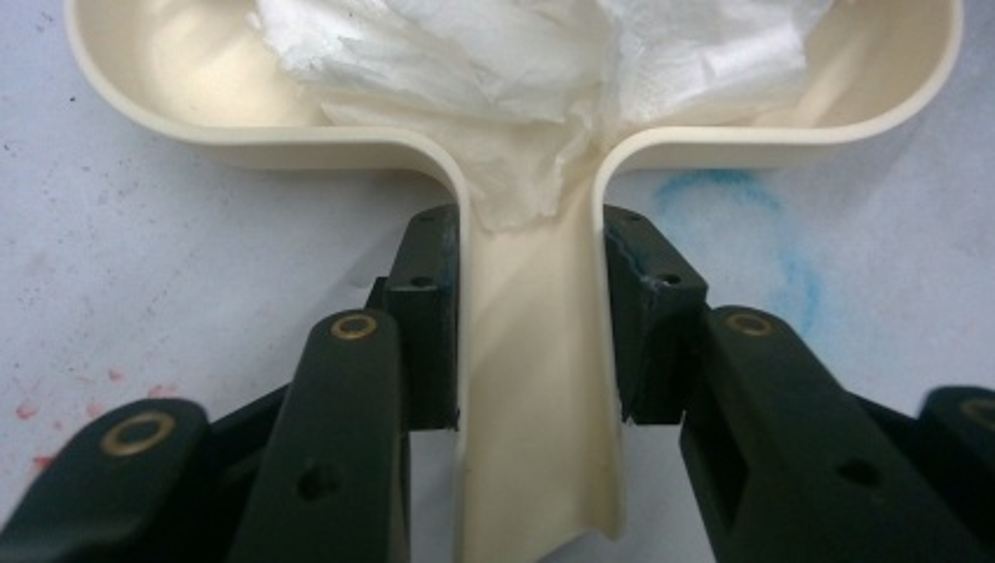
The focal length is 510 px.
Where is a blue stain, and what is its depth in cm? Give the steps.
Position in the image: (716, 205)
Endpoints: (722, 271), (786, 212)
Size in the image = sqrt((786 - 722)^2 + (271 - 212)^2) = 87 px
Physical size: about 2.2 cm
Depth = focal length * physical size / size in the image = 510 * 2.2 / 87 = 12.9 cm
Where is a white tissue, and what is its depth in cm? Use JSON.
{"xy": [526, 80], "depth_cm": 9.5}
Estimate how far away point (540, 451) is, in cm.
9.4
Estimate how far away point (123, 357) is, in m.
0.11
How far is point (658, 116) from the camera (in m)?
0.10
